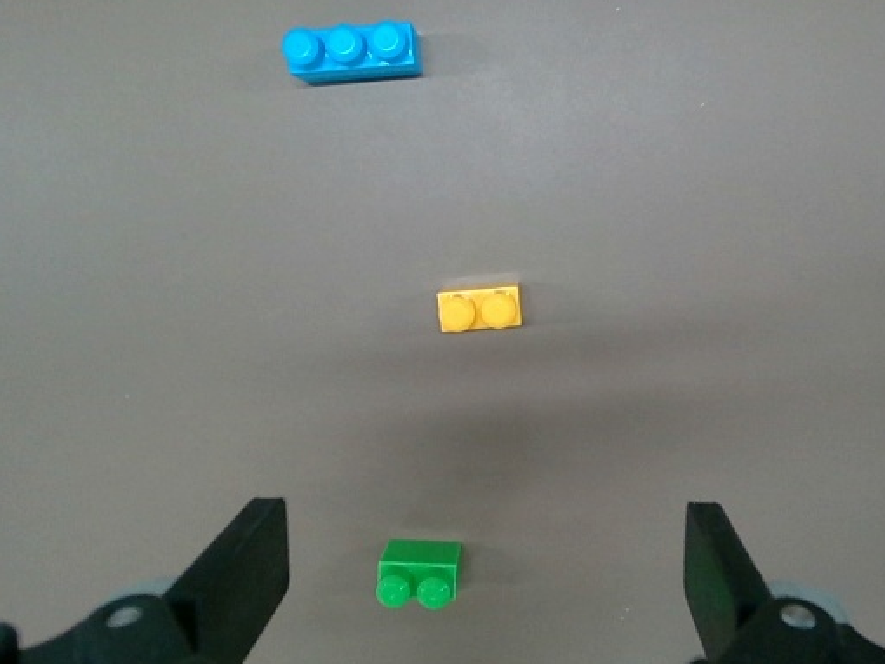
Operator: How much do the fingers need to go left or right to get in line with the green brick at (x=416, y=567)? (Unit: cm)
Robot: 8.3cm left.
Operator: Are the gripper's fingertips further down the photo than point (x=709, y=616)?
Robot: No.
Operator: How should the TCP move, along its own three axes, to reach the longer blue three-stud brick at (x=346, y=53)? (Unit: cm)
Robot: 12.5cm left; 18.4cm up; 34.1cm forward.
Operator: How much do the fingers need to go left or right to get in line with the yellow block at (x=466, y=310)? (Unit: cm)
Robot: 4.0cm left.
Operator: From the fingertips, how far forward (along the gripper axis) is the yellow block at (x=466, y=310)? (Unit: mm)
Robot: 346mm.
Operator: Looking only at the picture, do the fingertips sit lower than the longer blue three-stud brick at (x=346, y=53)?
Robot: Yes.
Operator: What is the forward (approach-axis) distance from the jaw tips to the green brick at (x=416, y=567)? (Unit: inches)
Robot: 14.0in.
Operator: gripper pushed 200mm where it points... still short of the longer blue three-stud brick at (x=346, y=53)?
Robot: Yes.
